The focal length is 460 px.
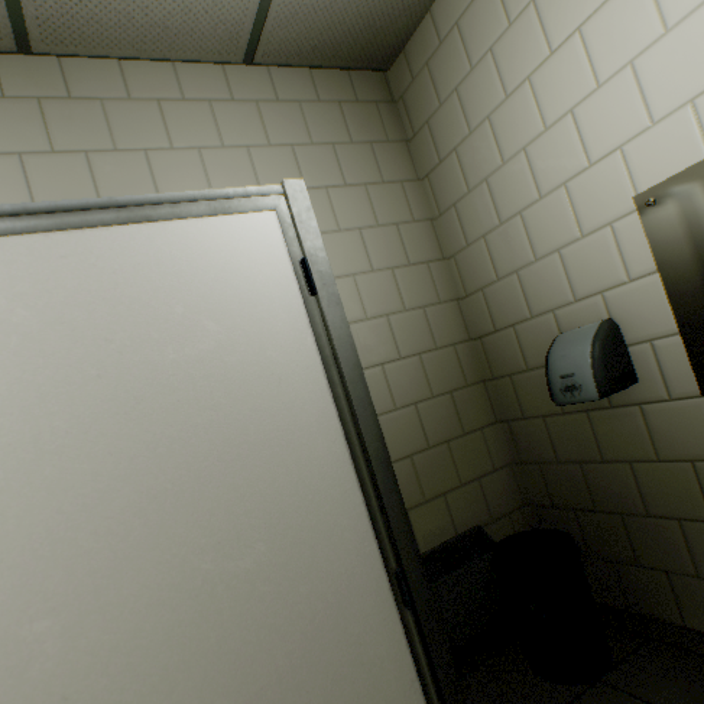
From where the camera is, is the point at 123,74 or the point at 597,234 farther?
the point at 123,74

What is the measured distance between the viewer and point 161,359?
835 millimetres

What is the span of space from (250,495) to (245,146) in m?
2.05

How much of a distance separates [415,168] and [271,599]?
2.62 m

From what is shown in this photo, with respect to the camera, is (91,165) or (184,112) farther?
(184,112)

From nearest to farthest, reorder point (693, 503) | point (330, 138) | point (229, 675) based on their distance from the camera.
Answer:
1. point (229, 675)
2. point (693, 503)
3. point (330, 138)

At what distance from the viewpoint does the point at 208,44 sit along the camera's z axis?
2278 mm

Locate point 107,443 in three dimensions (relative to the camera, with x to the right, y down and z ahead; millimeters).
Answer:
(-421, 159, 763)

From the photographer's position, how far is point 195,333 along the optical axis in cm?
88

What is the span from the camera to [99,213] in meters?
0.85

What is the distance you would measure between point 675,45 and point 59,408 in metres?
2.15

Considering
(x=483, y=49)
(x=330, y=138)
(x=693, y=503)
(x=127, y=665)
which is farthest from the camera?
(x=330, y=138)

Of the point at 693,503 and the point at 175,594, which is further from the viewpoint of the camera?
the point at 693,503

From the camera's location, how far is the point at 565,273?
2.19 metres

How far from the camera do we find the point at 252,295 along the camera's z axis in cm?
94

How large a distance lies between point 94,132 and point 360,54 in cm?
150

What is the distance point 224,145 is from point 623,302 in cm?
197

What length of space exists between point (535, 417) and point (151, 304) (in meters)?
2.17

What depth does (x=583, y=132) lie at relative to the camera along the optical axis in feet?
6.61

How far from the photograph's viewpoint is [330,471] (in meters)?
0.93

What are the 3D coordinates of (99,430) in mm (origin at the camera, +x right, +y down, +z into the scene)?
(-435, 136, 762)

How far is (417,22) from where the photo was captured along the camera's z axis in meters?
2.62

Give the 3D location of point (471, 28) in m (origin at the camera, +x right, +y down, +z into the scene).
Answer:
(0.56, -1.53, 2.37)
